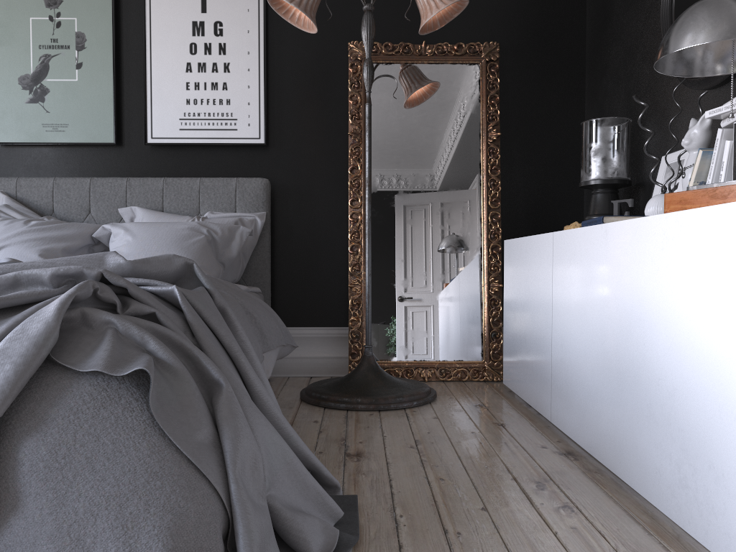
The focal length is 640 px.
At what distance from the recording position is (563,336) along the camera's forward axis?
2.64 m

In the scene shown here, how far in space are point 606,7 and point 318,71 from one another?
1.82 metres

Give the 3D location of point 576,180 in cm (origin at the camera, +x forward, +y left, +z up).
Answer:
(424, -138, 72)

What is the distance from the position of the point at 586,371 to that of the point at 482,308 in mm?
1707

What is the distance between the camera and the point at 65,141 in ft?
13.5

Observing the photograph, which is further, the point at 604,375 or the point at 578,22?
the point at 578,22

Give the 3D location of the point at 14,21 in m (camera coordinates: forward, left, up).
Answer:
(4.09, 2.27, 1.71)

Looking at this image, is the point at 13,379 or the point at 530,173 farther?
the point at 530,173

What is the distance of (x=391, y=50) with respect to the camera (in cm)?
415

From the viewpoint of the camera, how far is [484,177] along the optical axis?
13.5ft

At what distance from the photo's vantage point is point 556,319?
108 inches

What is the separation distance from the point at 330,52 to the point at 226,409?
3.19 meters

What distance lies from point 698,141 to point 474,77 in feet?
7.09

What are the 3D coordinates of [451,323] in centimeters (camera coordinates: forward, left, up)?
(408, -53, -22)

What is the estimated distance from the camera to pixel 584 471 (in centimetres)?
228

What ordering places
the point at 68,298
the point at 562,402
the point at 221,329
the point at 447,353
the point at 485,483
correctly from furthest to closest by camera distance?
the point at 447,353 → the point at 562,402 → the point at 485,483 → the point at 221,329 → the point at 68,298

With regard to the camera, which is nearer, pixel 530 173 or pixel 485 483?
pixel 485 483

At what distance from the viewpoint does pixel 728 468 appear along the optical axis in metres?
1.47

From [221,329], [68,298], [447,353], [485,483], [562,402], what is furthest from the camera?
[447,353]

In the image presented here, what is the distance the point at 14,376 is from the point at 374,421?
73.2 inches

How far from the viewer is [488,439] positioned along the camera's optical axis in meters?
2.70

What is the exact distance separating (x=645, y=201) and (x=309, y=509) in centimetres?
251

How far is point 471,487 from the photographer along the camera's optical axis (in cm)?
212
